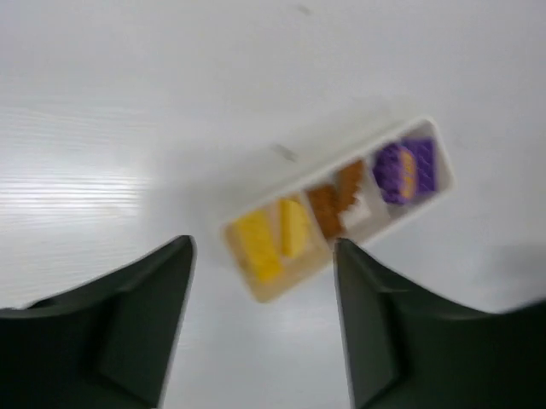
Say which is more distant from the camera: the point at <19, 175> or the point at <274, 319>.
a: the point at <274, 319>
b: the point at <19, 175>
a: the point at <274, 319>
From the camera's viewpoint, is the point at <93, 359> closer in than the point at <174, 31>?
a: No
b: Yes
b: Yes
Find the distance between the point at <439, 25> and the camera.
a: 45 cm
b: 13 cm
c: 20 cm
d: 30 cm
a: 45 cm
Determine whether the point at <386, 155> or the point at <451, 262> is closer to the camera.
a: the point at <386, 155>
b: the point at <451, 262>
a: the point at <386, 155>
